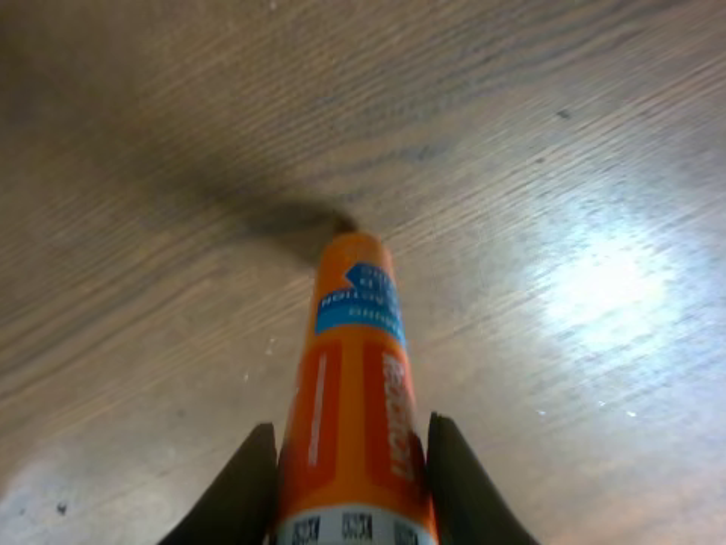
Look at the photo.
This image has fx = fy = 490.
quick check: pixel (227, 358) or pixel (153, 176) closer to cam?
Answer: pixel (153, 176)
In this picture, how far from the camera is pixel (551, 291)? Report lengths in metres. Round it. Leave out the unit.
Answer: 0.21
How far away from the viewer does pixel (177, 224) sit? Report lengths in metres. Round it. Leave out the unit.
Answer: 0.19
Camera-to-pixel (560, 300) range? Report lengths in metres. Round it. Leave out the unit.
Answer: 0.22
what depth is pixel (179, 418) at
Report lengths in metres. Round it. Leave out the unit.
Answer: 0.22
Distance between pixel (227, 358) and pixel (480, 186) please
Report lengths in metres. Round it. Leave out the unit.
Answer: 0.13
Measure pixel (179, 418) to pixel (551, 291), straight line. Report lengths in metres. Round it. Leave out the unit.
Answer: 0.17
